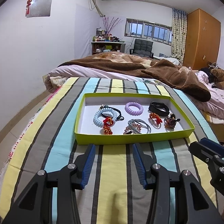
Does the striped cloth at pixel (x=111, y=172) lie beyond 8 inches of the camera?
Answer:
No.
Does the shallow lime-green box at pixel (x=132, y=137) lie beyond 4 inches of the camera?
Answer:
Yes.
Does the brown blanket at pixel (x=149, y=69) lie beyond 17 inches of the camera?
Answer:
Yes.
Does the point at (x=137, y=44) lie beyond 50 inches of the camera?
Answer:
Yes.
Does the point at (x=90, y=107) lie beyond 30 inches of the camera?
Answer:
No.
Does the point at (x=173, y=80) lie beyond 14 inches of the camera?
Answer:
Yes.
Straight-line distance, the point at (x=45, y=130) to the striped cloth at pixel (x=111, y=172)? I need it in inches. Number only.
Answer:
7
